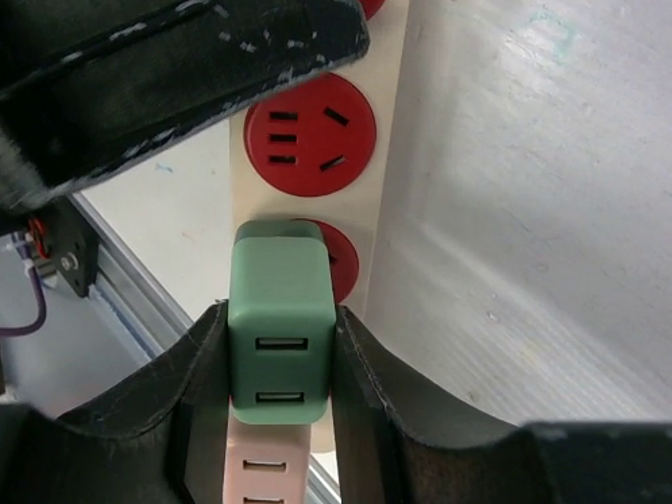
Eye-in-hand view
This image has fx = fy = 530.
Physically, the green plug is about 5.6 cm in length.
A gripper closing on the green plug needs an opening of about 2.5 cm.
